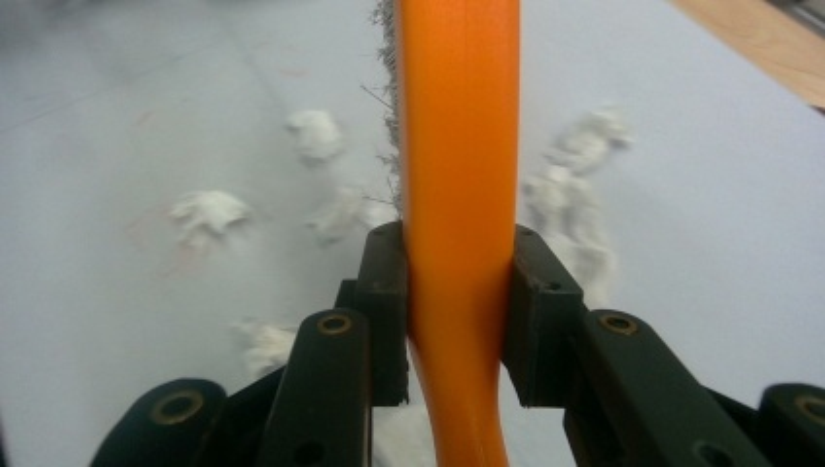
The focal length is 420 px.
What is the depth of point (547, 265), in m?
0.08
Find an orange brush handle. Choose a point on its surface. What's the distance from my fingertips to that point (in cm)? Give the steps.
Where the fingertips would meet: pixel (445, 257), depth ≈ 11.2 cm
Orange brush handle: pixel (456, 35), depth ≈ 7.5 cm
Ahead = object depth - fingertip depth = 7.5 - 11.2 = -3.7 cm
Right of the fingertips ≈ -0.1 cm
Down from the fingertips ≈ -4.1 cm
Straight-line distance = √(ahead² + right² + down²) = √((-3.7)² + (-0.1)² + (-4.1)²) = 5.5 cm
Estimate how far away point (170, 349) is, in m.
0.22
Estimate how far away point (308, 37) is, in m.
0.31
